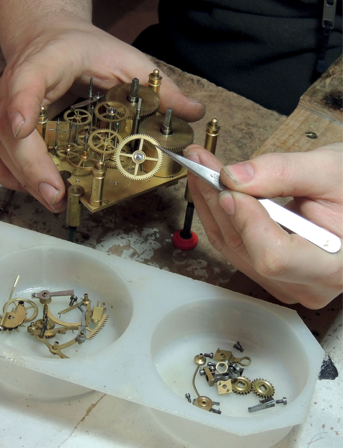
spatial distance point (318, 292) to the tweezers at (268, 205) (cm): 6.4
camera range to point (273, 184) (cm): 41.3
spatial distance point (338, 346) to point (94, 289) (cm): 15.1
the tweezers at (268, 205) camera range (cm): 40.5
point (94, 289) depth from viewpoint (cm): 45.1
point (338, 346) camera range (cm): 45.5
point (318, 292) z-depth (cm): 43.0
